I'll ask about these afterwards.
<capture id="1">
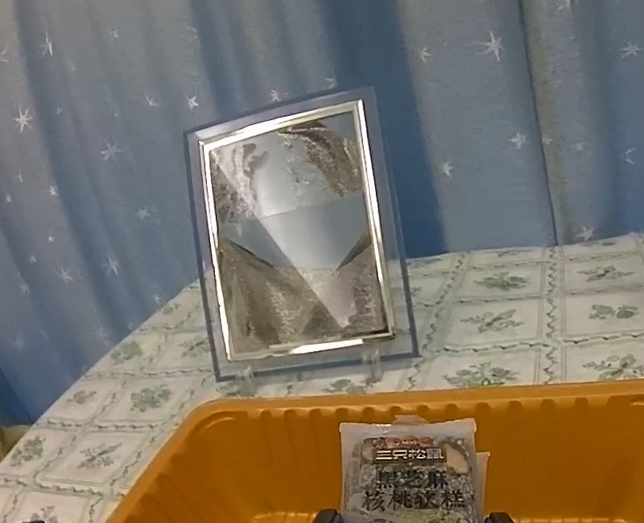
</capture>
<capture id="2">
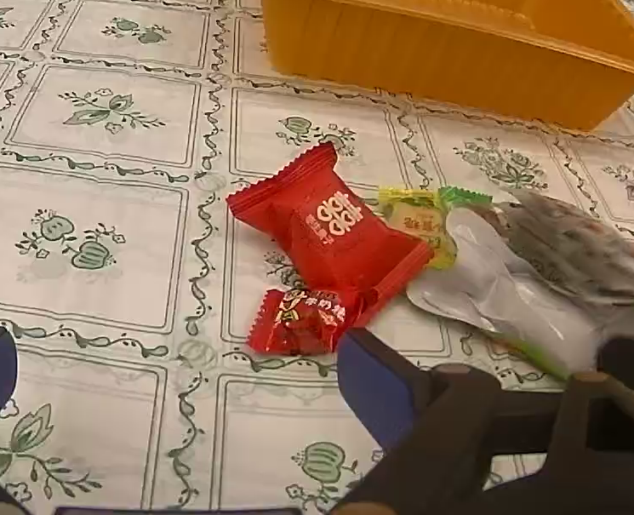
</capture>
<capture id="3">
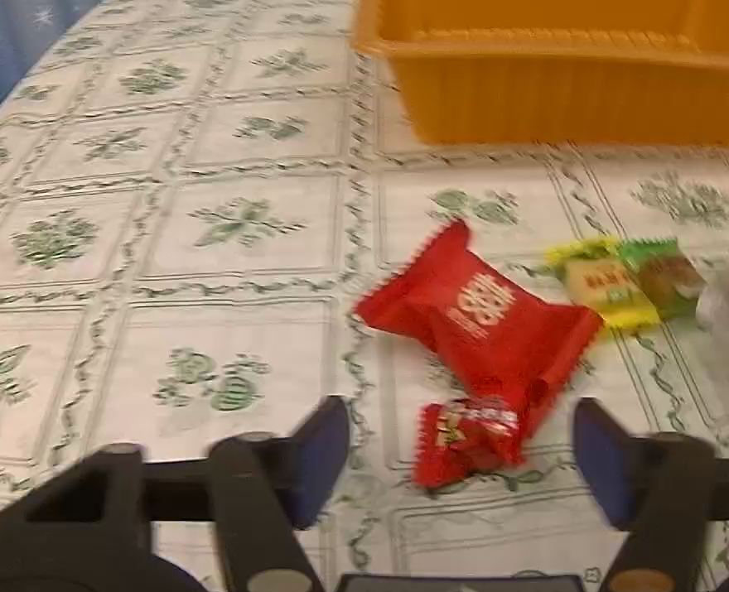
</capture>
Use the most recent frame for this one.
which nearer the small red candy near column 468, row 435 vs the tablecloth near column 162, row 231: the small red candy
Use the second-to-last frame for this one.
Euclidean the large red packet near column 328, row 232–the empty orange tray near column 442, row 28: 146 mm
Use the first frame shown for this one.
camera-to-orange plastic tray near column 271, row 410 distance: 319 mm
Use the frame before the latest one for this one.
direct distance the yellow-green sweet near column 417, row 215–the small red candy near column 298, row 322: 85 mm
